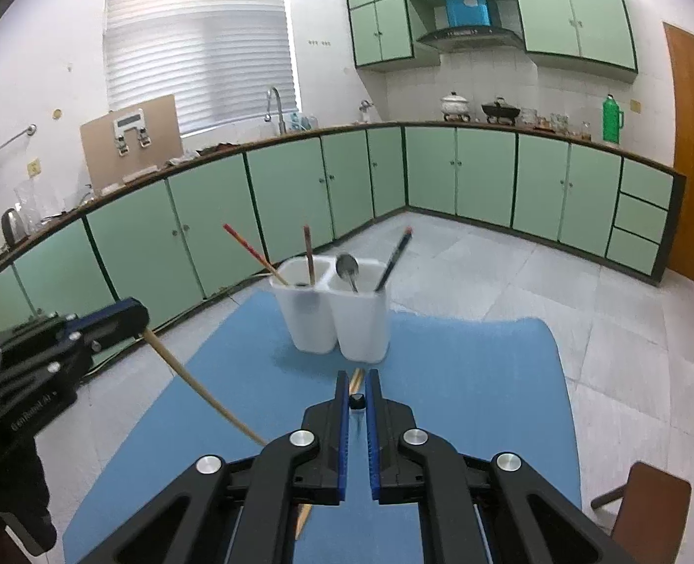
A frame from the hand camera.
The spot at pixel [465, 206] is how far from the camera? Reply in plain English. The distance from the camera to the spot at pixel [465, 206] is 2.14 meters.
Estimate the real-world distance between the spot at pixel [339, 216] and the spot at pixel [290, 183]. Reply in plain English. The spot at pixel [339, 216] and the spot at pixel [290, 183] sit about 0.46 meters from each other.
Who's farther from the camera here, the spot at pixel [339, 216] or the spot at pixel [290, 183]? Reply in plain English. Ranking the spot at pixel [339, 216] and the spot at pixel [290, 183] by depth, the farther comes out as the spot at pixel [339, 216].
Give the range difference of the spot at pixel [279, 155] relative to the spot at pixel [153, 174]. Reply in plain English. Measured from the camera, the spot at pixel [279, 155] sits behind the spot at pixel [153, 174] by 0.41 meters.
Find the distance between the spot at pixel [141, 314] and the camera. Reply in plain English. In camera coordinates, the spot at pixel [141, 314] has a depth of 0.14 meters.
Range to the spot at pixel [272, 99]? Reply in plain English. Along the camera's viewing axis, the spot at pixel [272, 99] is 1.87 meters out.
Say how far the spot at pixel [465, 206] is from the spot at pixel [272, 99]. Reply in plain English. Straight-line distance, the spot at pixel [465, 206] to the spot at pixel [272, 99]: 1.65 meters.
How far do you reckon the spot at pixel [153, 174] is from the spot at pixel [279, 155]? Reply in plain English. The distance separating the spot at pixel [153, 174] and the spot at pixel [279, 155] is roughly 0.70 meters.
